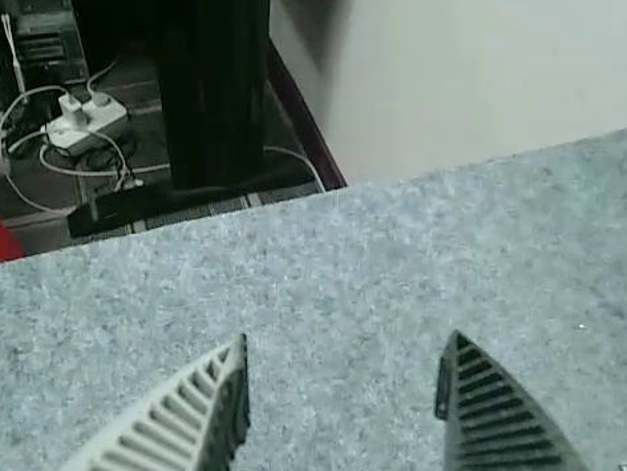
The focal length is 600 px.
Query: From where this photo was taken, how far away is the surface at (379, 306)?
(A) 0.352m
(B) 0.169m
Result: A
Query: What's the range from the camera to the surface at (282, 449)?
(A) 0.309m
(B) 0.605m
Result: A
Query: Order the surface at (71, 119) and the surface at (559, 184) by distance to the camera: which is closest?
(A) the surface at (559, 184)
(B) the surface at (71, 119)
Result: A
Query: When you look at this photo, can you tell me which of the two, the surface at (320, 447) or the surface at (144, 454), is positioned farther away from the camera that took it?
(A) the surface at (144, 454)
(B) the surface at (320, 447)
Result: B
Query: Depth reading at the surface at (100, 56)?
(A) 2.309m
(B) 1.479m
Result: B
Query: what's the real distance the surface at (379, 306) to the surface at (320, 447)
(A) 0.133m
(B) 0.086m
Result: B
